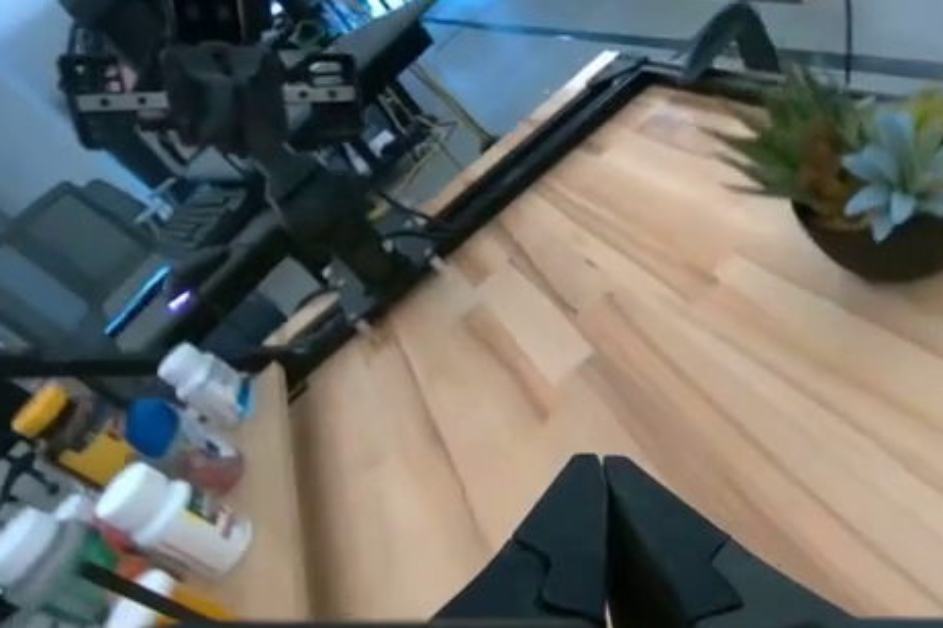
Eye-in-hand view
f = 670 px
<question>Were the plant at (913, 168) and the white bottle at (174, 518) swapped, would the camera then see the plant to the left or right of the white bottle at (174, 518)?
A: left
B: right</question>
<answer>A: left</answer>
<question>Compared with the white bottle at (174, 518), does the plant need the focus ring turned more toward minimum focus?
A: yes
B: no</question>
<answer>A: yes</answer>
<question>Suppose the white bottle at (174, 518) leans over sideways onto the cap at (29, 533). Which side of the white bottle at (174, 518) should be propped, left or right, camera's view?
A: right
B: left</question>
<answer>B: left</answer>
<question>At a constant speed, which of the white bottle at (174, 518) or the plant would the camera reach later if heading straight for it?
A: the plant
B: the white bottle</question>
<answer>B: the white bottle</answer>
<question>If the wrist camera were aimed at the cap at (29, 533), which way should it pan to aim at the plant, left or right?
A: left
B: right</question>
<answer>B: right</answer>
